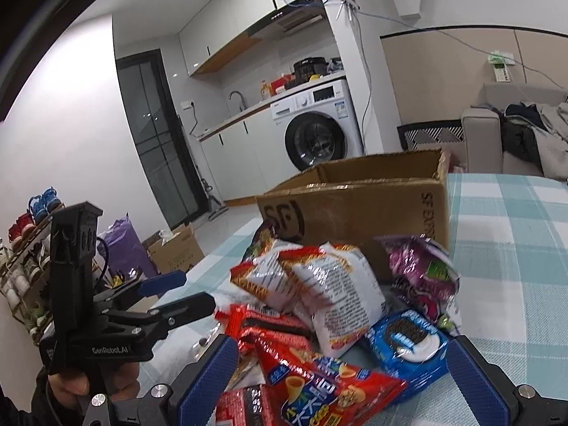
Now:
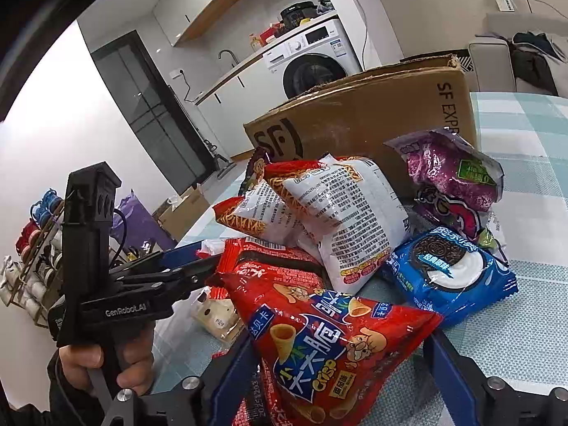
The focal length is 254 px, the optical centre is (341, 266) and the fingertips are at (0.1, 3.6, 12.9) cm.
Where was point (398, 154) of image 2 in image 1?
[383, 247]
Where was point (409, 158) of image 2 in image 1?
[391, 253]
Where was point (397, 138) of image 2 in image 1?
[384, 236]
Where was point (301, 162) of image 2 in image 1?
[305, 248]
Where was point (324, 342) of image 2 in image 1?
[323, 392]
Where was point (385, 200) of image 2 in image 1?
[369, 288]
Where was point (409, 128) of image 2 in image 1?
[394, 228]
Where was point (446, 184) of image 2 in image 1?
[417, 279]
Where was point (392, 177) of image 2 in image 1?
[376, 265]
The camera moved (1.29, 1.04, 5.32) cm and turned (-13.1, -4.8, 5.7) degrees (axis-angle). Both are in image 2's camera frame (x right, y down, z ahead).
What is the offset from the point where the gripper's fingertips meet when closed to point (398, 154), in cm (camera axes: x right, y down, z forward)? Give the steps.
In image 1: (383, 247)
Lens distortion: too large to triangulate
Depth by eye ≈ 20.8 cm
Right of the camera ≈ 5.1 cm
Down from the camera ≈ -10.1 cm
Offset = (right, down, depth) - fingertips = (5.1, -10.1, 20.8) - (0.1, 3.6, 12.9) = (5.0, -13.7, 7.9) cm
Between the fingers? no
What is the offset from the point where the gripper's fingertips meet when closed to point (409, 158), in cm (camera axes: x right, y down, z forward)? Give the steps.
In image 1: (391, 253)
Lens distortion: too large to triangulate
Depth by eye ≈ 18.3 cm
Right of the camera ≈ 5.4 cm
Down from the camera ≈ -8.5 cm
Offset = (right, down, depth) - fingertips = (5.4, -8.5, 18.3) - (0.1, 3.6, 12.9) = (5.3, -12.1, 5.4) cm
Between the fingers? no
